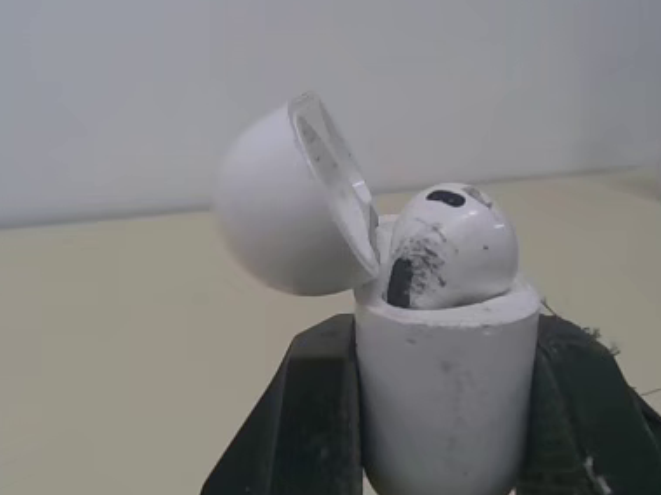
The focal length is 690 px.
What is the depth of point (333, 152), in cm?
7.4
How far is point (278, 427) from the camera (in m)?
0.067
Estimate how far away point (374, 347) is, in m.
0.074
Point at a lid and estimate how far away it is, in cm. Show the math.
Pixel: (293, 199)
Endpoints: (253, 126), (335, 291)
Size in pixels = √((335 − 253)² + (291 − 126)²) = 184 px
Physical size ≈ 1.9 cm
Distance from the camera = focal length × physical size ÷ size in pixels = 690 × 1.9 ÷ 184 = 7.1 cm
